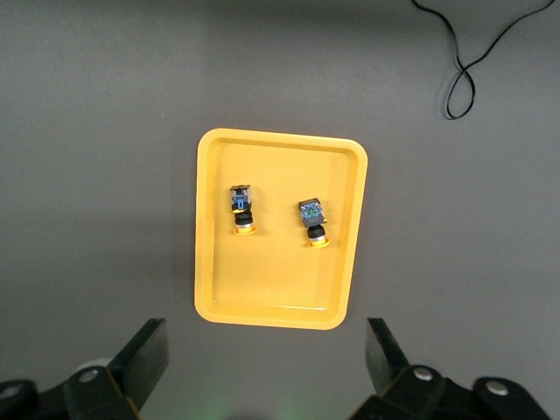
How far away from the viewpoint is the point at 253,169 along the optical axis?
1.826ft

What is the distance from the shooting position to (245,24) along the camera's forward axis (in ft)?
1.656

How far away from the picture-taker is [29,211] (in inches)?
22.62

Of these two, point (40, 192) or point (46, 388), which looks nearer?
point (40, 192)

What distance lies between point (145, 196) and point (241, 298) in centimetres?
24.5

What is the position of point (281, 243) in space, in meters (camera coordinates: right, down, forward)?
(-0.002, 0.056, 0.589)

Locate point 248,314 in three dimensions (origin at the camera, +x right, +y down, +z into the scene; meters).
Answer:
(-0.060, 0.185, 0.607)

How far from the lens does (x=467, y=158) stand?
1.819ft

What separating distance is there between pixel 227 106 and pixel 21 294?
51.0 centimetres

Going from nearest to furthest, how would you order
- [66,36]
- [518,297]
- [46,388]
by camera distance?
[66,36] < [518,297] < [46,388]

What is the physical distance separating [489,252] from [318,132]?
0.370 metres

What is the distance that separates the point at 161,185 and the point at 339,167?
0.298 metres

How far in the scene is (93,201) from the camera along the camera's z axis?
571 mm

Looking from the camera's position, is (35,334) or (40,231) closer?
(40,231)

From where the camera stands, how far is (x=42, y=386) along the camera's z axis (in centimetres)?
66.0

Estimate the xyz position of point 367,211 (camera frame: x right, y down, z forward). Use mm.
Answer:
(144, 0, 575)

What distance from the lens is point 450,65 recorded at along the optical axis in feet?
1.703

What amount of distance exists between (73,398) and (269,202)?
1.581 feet

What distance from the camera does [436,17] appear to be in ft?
1.651

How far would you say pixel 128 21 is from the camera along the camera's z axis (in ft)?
1.653

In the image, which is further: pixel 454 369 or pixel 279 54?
pixel 454 369

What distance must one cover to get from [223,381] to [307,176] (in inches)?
17.08

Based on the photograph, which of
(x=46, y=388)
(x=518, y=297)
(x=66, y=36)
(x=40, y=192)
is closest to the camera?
(x=66, y=36)
